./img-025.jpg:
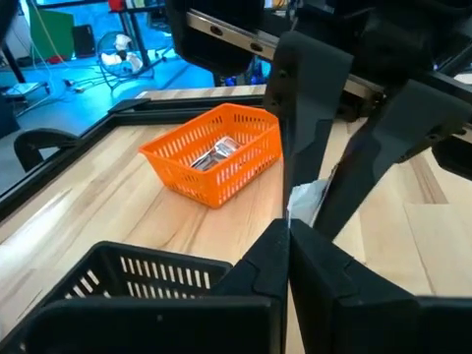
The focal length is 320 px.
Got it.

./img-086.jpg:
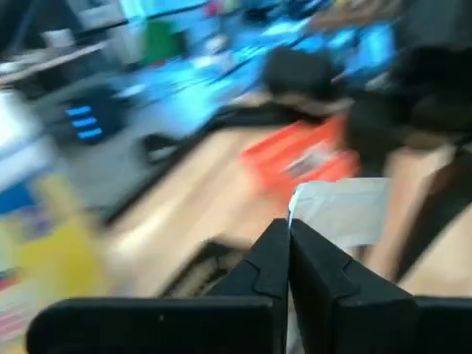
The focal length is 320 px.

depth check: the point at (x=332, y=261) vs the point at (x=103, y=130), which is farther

The point at (x=103, y=130)

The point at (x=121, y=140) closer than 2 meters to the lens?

No

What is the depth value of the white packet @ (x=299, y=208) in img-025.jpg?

0.126 meters

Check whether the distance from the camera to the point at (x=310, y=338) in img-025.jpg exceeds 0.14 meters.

No

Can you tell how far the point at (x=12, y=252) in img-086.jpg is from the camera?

0.213 meters

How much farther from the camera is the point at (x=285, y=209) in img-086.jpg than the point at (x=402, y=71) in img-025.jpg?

0.258 meters

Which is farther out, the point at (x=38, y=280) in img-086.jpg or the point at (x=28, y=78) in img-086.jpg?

The point at (x=28, y=78) in img-086.jpg

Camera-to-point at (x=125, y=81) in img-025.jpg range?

3.915 meters

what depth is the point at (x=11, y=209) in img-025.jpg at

0.414 meters

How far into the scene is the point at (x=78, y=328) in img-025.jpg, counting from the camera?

0.037 meters

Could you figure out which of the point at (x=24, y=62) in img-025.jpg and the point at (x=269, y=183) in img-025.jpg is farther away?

The point at (x=24, y=62) in img-025.jpg

